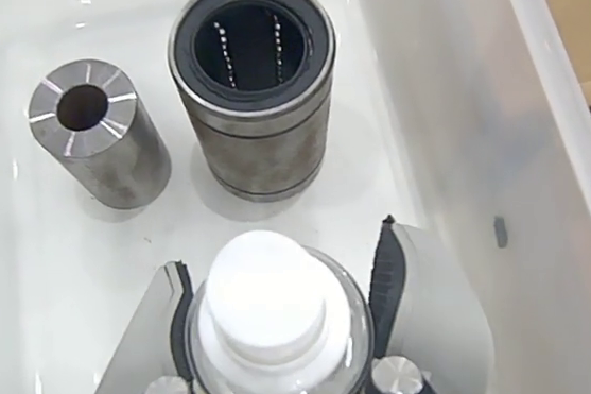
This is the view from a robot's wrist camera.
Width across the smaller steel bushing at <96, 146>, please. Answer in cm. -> 3.5 centimetres
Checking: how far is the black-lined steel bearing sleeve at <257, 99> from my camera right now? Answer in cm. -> 14.9 centimetres
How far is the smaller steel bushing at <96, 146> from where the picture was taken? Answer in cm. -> 16.9 centimetres
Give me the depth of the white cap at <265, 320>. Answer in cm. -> 9.0 centimetres
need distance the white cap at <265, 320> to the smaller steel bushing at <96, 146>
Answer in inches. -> 4.4 inches
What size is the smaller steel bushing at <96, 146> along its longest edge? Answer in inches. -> 2.3 inches
